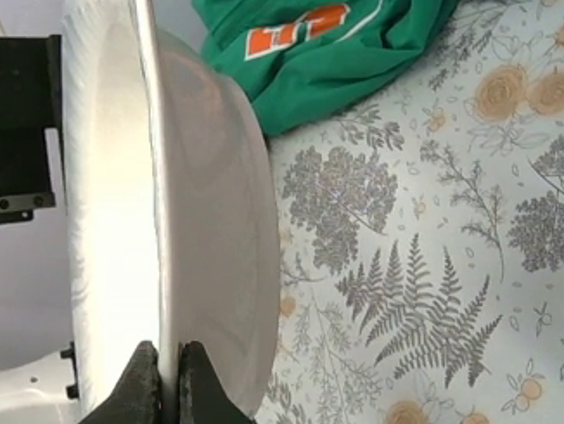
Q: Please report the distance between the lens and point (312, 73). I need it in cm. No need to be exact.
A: 60 cm
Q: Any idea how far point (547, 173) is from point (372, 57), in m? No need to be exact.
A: 0.17 m
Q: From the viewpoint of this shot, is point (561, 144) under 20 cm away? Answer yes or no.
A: No
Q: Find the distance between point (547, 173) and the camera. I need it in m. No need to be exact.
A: 0.44 m
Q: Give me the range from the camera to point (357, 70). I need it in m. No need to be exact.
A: 0.57 m
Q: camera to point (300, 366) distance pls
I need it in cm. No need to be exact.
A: 58 cm
